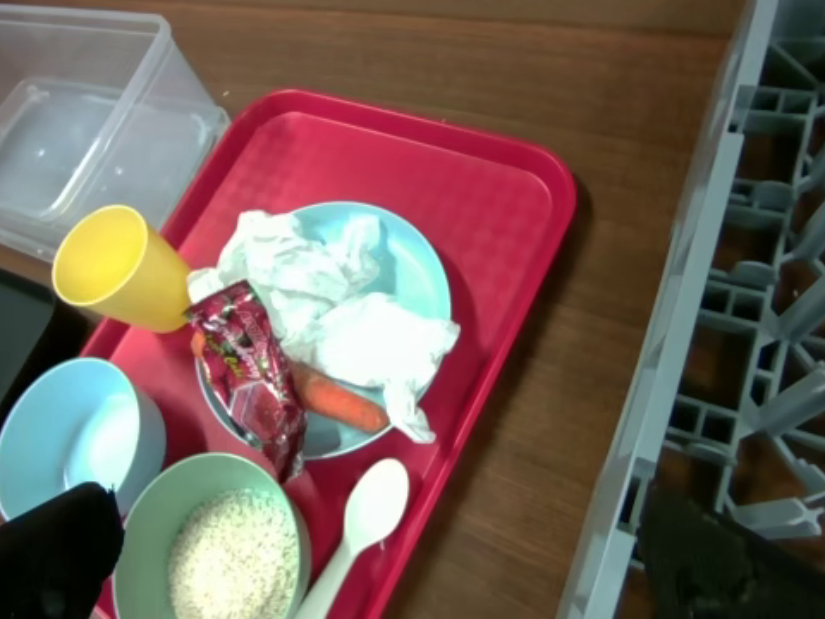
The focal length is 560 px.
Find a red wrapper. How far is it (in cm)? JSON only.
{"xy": [246, 367], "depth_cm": 35.8}
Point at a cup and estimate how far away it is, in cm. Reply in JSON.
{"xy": [124, 246], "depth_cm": 40.8}
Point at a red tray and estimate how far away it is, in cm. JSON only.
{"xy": [315, 148], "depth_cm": 46.4}
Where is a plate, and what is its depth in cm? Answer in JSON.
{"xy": [409, 281], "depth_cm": 38.3}
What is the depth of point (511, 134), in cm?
41.6
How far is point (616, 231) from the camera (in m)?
0.36
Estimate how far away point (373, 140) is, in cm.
44.9
